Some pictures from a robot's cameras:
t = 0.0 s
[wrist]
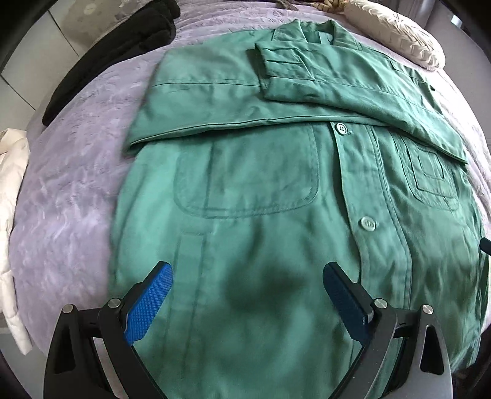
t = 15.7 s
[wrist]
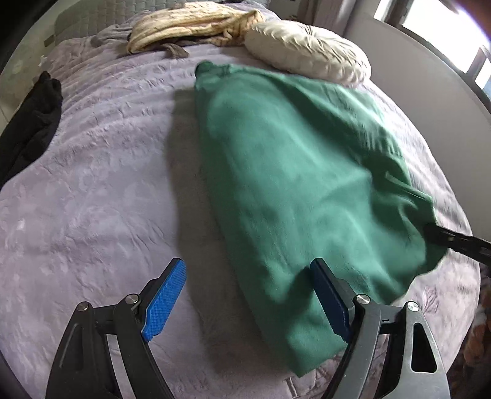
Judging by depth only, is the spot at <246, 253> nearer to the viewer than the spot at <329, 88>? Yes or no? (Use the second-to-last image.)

yes

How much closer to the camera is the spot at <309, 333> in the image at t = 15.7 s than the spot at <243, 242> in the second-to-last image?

0.063 m

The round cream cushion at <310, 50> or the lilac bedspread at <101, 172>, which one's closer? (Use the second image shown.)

the lilac bedspread

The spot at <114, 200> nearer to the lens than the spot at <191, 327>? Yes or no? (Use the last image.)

no

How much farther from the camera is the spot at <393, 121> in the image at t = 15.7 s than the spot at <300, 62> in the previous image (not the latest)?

0.109 m

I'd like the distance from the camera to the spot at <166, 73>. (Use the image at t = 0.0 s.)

about 0.228 m

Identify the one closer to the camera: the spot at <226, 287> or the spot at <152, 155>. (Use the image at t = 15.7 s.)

the spot at <226, 287>

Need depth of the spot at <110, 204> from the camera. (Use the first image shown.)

about 0.199 m

